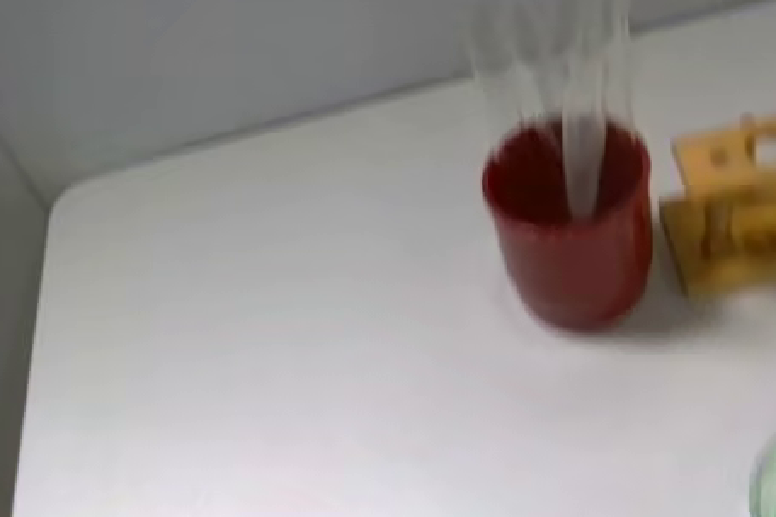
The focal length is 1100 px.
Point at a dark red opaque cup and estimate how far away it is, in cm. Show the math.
Location: (574, 262)
Opposite edges: (496, 229), (650, 222)
Size in pixels = √((650 - 496)² + (229 - 222)²) = 154 px
Physical size ≈ 7.6 cm
Depth = focal length · physical size / size in pixels = 1100 · 7.6 / 154 = 54.3 cm
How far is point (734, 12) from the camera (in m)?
0.689
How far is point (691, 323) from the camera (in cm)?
57.4
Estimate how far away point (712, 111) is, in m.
0.647
